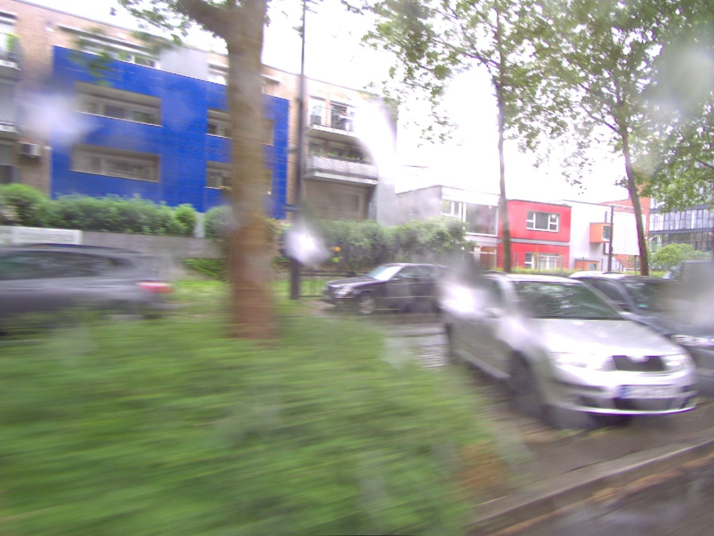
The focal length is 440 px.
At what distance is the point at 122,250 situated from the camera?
23.0 ft

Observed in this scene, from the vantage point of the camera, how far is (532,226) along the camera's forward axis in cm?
3834

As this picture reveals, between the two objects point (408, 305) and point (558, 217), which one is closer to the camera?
point (408, 305)

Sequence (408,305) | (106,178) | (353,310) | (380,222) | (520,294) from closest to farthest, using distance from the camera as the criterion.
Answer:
(353,310) → (520,294) → (408,305) → (106,178) → (380,222)

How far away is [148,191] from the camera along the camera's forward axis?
20.6 meters

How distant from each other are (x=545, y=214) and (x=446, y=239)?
20.7 meters

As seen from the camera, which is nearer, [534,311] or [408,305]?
[534,311]

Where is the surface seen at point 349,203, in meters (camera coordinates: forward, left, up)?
(28.59, 0.47, 4.03)

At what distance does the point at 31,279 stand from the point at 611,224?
150 feet

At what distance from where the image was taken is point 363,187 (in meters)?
30.9

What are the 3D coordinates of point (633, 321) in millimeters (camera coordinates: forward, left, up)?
(3979, -2553, -474)

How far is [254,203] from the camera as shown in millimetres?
4336

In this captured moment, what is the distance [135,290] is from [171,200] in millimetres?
15568

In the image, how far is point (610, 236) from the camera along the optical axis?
136ft

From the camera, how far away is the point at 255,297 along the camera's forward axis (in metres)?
4.24

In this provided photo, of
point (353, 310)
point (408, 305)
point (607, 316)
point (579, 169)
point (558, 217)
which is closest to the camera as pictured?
point (607, 316)

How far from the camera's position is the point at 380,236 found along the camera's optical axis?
85.3 ft

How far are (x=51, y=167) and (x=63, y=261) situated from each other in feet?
59.0

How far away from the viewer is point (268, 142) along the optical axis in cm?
446

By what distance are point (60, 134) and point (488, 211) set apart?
3206 cm

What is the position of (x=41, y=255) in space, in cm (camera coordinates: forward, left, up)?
(644, 452, 17)

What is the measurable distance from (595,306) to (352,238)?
2088 cm

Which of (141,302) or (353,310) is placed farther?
(141,302)
